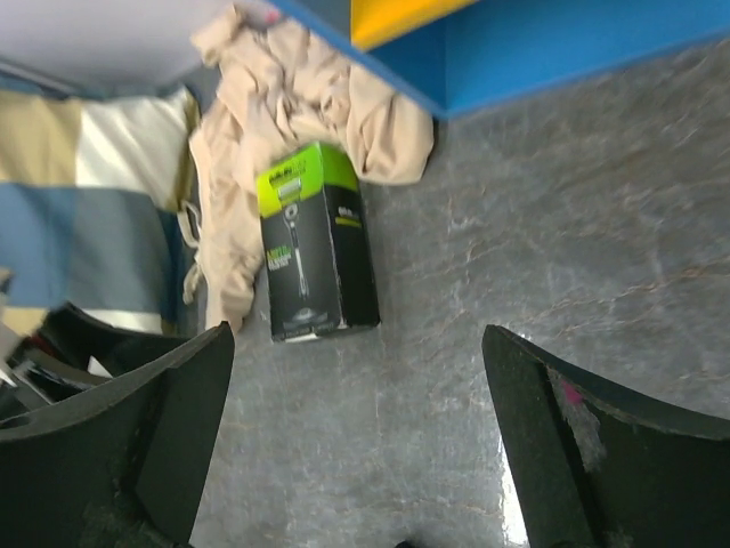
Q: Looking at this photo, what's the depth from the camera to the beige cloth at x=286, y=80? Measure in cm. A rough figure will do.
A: About 51 cm
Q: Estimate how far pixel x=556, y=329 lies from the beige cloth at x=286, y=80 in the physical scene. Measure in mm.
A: About 392 mm
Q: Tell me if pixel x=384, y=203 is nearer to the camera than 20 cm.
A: No
